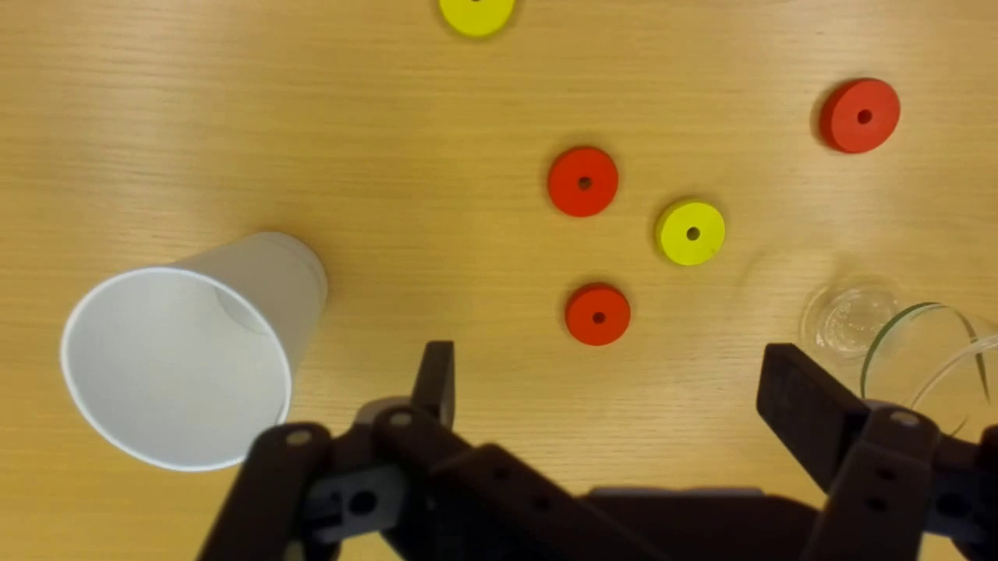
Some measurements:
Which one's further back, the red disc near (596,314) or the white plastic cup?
The red disc
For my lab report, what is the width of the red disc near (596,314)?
0.037 meters
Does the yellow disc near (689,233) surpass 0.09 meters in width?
No
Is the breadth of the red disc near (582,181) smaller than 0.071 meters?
Yes
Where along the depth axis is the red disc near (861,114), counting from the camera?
0.295 meters
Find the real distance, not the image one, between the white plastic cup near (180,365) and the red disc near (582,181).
0.219 meters
